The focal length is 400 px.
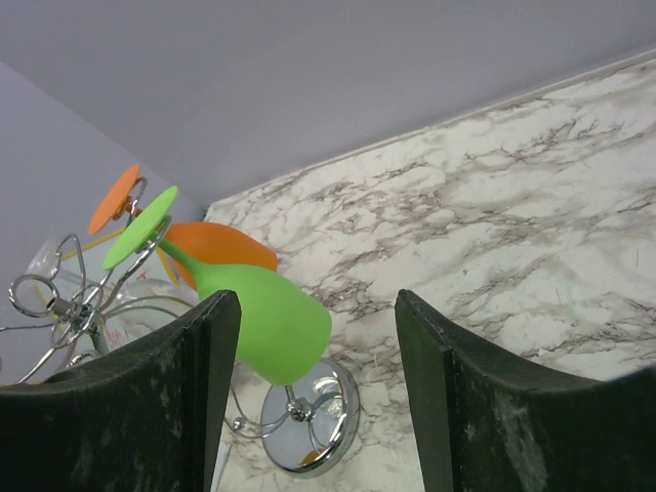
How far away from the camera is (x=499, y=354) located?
8.6 cm

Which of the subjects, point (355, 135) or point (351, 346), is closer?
point (351, 346)

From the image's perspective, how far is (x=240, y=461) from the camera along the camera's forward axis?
0.55 m

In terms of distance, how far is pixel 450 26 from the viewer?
55.2cm

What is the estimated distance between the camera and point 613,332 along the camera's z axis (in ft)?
1.26

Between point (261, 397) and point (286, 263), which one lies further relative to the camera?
point (286, 263)

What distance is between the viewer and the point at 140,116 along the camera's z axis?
0.80m

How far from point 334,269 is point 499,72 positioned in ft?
1.28

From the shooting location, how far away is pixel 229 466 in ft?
1.81

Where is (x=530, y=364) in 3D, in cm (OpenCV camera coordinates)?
(4.0, 2.3, 8.0)

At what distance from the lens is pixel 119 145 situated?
2.930ft

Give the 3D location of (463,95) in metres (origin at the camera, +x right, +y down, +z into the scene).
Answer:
(0.213, -0.246, 0.643)

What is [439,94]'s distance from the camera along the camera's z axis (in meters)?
0.65

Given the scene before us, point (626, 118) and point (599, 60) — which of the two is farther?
point (599, 60)

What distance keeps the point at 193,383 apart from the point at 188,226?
32.6 cm

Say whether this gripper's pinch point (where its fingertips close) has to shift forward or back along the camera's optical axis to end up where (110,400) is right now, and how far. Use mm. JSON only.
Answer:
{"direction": "back", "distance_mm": 86}

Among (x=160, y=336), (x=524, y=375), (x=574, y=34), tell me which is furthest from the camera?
(x=574, y=34)

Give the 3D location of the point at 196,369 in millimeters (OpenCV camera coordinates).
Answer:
(-34, 31, 101)

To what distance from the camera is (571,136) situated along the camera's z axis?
0.53m

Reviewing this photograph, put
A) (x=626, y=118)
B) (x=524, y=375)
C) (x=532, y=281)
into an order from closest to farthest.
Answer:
(x=524, y=375) → (x=532, y=281) → (x=626, y=118)

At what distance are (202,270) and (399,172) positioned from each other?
450mm

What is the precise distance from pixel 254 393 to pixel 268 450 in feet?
0.34

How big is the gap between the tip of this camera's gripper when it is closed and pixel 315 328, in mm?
187

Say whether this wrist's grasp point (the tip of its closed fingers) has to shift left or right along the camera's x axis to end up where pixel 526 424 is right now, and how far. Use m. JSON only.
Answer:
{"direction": "right", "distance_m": 0.031}

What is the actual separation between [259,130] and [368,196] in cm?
26.7

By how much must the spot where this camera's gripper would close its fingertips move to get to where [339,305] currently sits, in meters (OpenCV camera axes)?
(0.018, 0.064, 0.445)

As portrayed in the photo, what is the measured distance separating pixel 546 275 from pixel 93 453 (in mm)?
476
